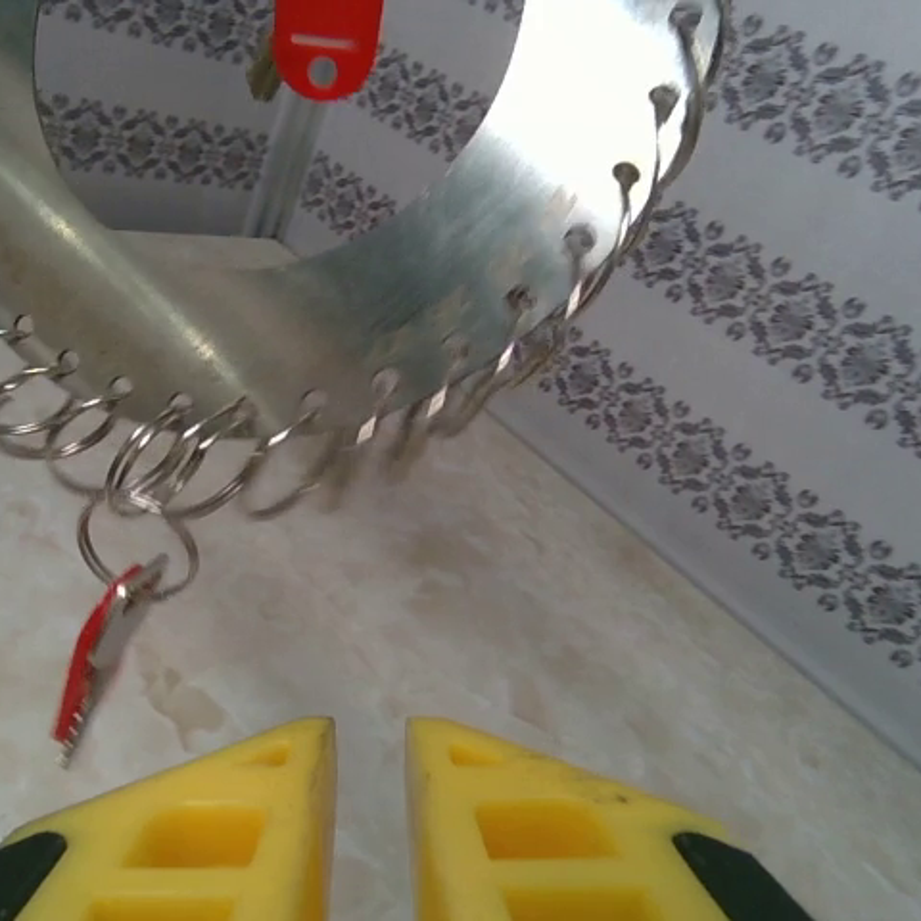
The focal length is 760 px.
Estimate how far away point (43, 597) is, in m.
0.372
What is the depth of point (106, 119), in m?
0.748
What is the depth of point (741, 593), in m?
0.620
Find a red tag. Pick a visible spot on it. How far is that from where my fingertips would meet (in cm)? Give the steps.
Where the fingertips would meet: pixel (373, 753), depth ≈ 9.3 cm
Red tag: pixel (336, 29), depth ≈ 15.6 cm
Forward = object depth − fingertip depth = 15.6 − 9.3 = 6.3 cm
Right of the fingertips ≈ -0.7 cm
Down from the fingertips ≈ -12.7 cm
Total distance = √(forward² + right² + down²) = √(6.3² + (-0.7)² + (-12.7)²) = 14.2 cm
